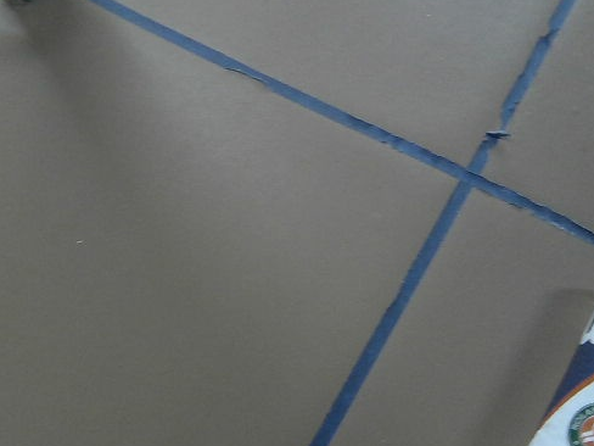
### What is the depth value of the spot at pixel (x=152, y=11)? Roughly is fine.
457 millimeters from the camera.

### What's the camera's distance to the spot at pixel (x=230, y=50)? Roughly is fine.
Somewhere near 440 millimeters.

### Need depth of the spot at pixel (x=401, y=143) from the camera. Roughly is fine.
I'd say 405 millimeters.

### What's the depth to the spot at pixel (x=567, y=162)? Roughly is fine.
Looks like 391 millimeters.

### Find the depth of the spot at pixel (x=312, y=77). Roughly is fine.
Looks like 427 millimeters.

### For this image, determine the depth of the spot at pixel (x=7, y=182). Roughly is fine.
Looks like 417 millimeters.

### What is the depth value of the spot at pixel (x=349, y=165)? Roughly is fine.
Roughly 402 millimeters from the viewpoint.

